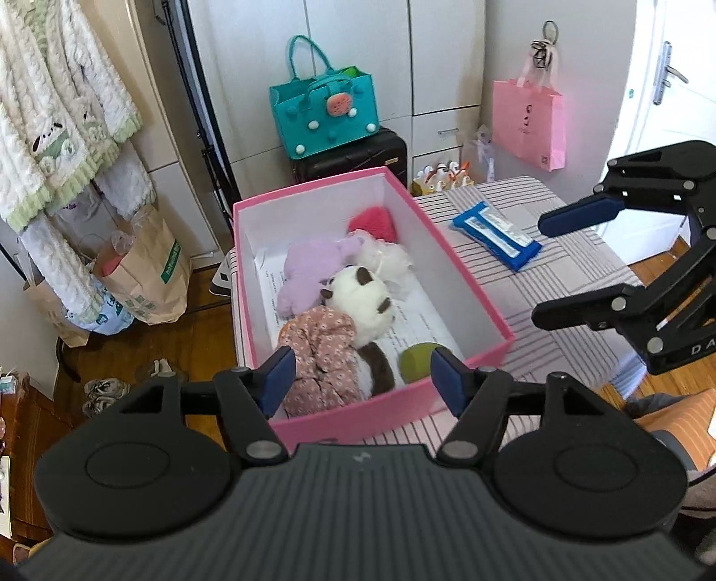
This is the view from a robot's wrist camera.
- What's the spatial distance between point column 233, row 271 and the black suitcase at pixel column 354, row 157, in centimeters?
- approx 61.1 centimeters
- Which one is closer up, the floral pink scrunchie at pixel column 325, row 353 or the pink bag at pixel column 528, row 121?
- The floral pink scrunchie is in front.
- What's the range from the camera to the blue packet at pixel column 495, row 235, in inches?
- I'd say 18.0 inches.
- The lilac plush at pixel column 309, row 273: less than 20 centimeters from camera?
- No.
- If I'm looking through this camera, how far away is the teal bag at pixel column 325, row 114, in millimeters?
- Estimated at 857 millimeters.
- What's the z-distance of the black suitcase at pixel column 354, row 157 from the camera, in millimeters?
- Approximately 945 millimeters.
